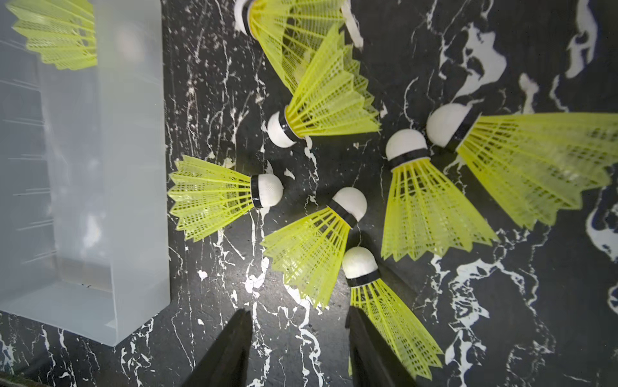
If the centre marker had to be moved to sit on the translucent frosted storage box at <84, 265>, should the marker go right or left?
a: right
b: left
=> b
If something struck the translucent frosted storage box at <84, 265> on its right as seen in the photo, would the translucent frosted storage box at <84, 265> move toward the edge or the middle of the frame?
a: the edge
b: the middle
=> a
